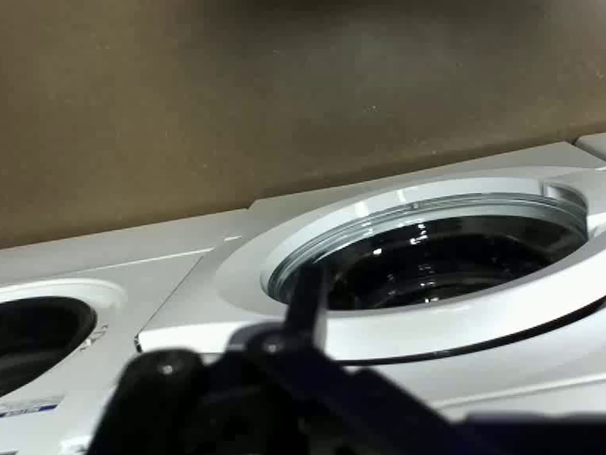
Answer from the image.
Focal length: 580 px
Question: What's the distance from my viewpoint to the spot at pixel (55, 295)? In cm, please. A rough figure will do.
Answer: 88

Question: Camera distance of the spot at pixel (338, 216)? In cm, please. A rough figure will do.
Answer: 89

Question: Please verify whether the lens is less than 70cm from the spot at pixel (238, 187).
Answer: No

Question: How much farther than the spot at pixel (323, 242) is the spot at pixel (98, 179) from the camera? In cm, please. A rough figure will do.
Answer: 39

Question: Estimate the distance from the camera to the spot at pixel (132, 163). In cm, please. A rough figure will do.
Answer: 126

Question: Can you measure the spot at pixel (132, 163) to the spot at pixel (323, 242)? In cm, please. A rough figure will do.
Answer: 56

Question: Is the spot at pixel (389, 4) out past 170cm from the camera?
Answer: No

